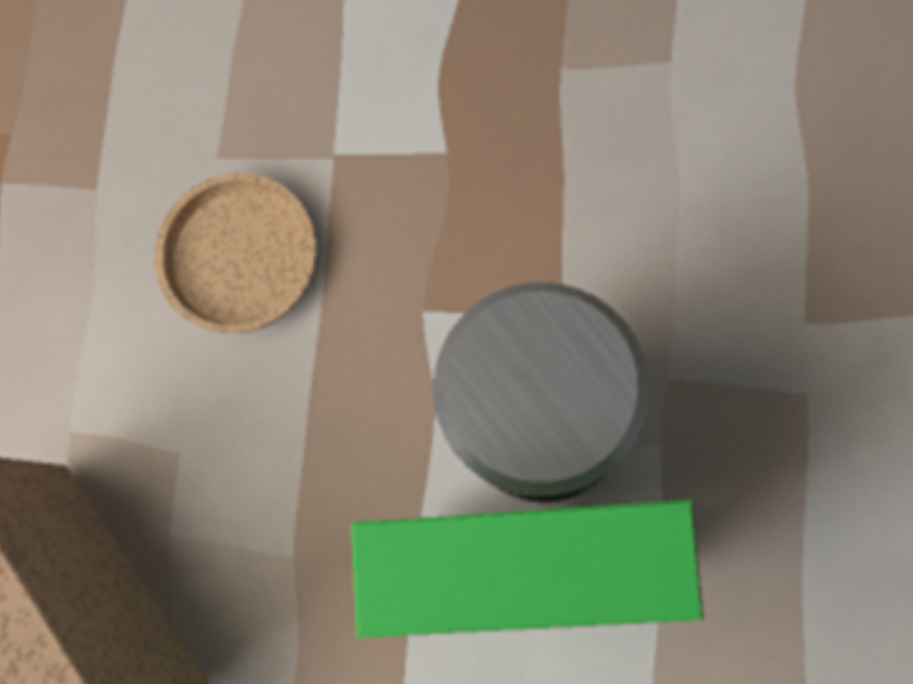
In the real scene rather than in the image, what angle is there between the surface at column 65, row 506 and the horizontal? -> around 90°
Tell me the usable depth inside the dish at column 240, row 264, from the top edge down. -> around 0.009m
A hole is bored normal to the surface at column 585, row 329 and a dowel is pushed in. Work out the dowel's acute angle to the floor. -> around 90°
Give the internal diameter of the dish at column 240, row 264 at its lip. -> around 0.065m
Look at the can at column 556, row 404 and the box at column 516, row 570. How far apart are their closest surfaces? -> around 0.005m
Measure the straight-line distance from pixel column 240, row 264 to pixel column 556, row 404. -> around 0.198m
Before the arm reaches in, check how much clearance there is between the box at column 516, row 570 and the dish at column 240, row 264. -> around 0.107m
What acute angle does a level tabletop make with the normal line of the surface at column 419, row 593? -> around 90°
